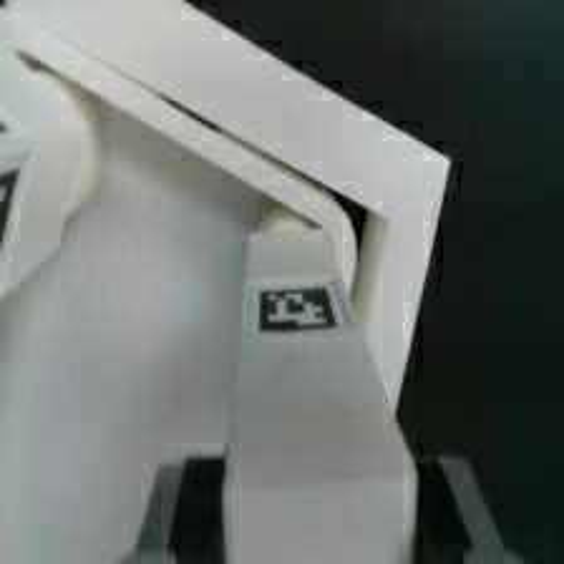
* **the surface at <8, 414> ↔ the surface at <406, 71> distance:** 0.21m
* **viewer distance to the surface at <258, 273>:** 0.11m
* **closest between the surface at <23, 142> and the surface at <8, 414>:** the surface at <23, 142>
